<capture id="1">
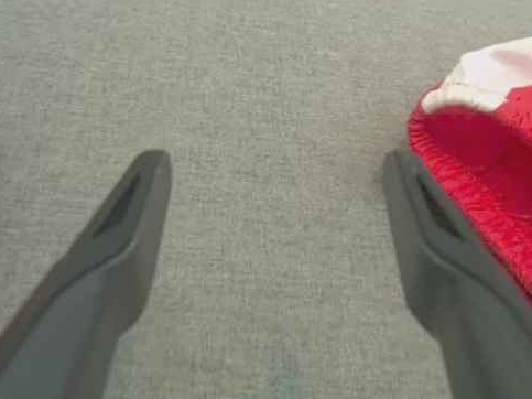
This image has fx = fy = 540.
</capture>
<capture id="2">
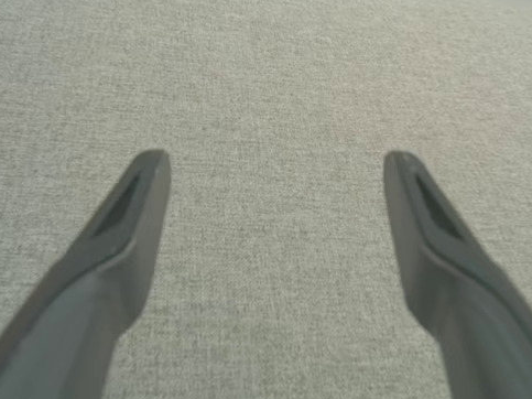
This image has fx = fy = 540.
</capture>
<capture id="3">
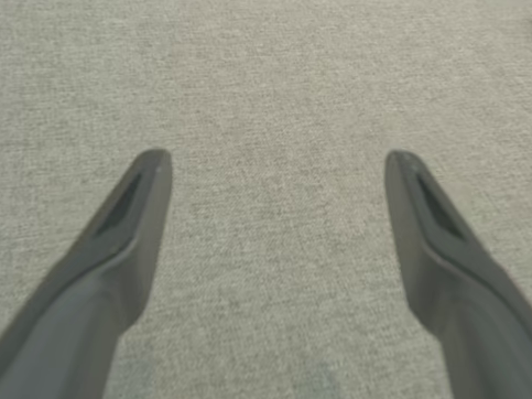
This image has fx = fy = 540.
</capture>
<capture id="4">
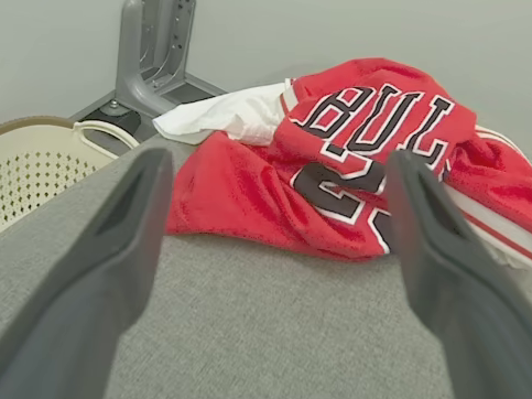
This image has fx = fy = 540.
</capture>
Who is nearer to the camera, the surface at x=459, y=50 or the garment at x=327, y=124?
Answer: The garment at x=327, y=124.
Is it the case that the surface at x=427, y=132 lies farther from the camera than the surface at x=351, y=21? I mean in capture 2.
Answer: No.
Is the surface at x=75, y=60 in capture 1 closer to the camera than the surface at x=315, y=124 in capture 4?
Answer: Yes.
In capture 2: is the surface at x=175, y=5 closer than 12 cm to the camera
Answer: No.
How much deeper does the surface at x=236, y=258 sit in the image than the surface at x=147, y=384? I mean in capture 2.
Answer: About 2.9 cm.
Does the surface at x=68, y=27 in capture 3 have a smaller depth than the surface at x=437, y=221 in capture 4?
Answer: No.
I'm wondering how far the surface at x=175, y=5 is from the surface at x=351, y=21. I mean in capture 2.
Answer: About 10.2 cm.
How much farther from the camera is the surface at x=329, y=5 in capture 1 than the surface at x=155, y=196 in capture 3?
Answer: 15.6 cm.
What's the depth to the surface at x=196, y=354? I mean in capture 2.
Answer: About 16.3 cm.
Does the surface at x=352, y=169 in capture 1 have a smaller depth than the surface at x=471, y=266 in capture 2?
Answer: No.
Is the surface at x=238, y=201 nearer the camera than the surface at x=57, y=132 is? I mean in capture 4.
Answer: Yes.
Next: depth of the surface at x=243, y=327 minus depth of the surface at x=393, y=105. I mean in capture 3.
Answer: About -7.0 cm.
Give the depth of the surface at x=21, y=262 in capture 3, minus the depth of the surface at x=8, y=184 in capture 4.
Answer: -55.9 cm.
